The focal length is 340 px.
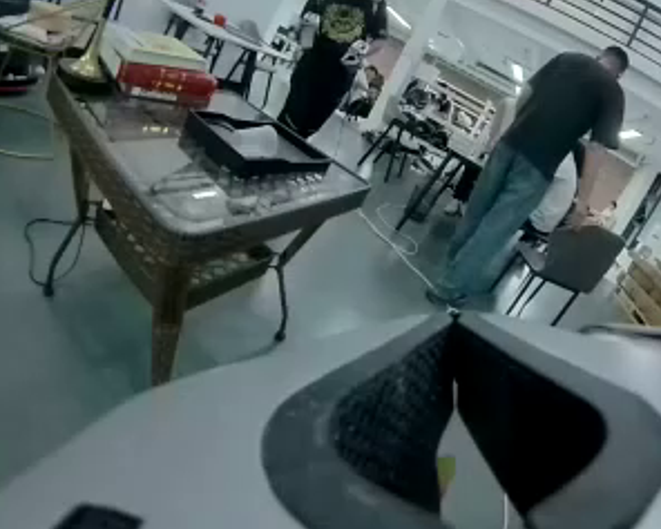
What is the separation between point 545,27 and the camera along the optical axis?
2.868 m

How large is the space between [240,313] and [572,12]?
4.915 meters

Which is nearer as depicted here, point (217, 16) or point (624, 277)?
point (217, 16)

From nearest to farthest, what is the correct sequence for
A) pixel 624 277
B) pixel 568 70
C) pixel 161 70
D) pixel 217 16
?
pixel 161 70, pixel 568 70, pixel 217 16, pixel 624 277

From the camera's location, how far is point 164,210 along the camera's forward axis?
497mm

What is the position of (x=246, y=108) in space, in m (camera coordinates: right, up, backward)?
(-0.298, 0.489, -1.061)

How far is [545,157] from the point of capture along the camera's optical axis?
139.7 centimetres

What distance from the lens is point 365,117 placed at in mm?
4098

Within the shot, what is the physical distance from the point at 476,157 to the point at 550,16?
2.861m

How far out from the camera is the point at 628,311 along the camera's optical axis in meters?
2.690

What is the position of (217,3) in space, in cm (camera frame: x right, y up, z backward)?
(-123.5, 229.1, -262.9)

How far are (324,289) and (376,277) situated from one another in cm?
35.0

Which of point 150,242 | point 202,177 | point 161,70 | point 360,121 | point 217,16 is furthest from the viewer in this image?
point 360,121

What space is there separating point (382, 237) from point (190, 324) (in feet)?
4.511

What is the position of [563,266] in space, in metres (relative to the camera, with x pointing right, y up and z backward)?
(1.173, -0.079, -1.503)

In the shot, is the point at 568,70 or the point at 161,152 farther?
the point at 568,70

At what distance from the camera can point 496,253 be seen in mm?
1734

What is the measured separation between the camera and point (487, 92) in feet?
13.076

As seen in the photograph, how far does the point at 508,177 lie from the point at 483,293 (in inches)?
30.82

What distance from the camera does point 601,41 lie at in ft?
8.269

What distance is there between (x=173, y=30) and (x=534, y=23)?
411.7 centimetres

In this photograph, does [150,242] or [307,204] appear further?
[307,204]

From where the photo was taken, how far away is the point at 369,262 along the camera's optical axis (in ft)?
6.503
